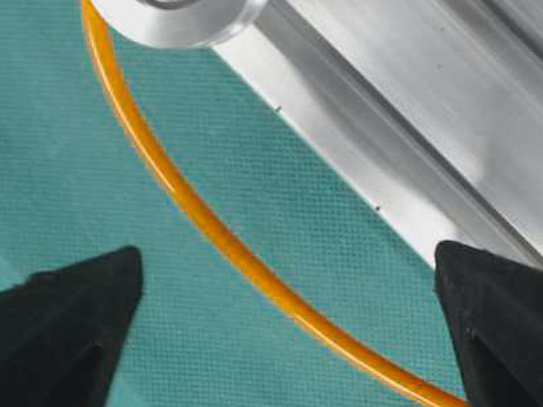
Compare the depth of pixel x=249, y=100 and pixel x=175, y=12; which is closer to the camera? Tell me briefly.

pixel x=175, y=12

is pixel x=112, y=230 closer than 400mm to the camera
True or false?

True

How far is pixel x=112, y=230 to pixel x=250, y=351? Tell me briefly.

I'd say 50mm.

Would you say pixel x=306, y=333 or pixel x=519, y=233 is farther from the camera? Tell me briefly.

Farther: pixel x=306, y=333

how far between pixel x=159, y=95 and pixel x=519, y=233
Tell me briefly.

Just about 98mm.

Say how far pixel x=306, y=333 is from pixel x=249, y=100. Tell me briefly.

The distance is about 64mm.

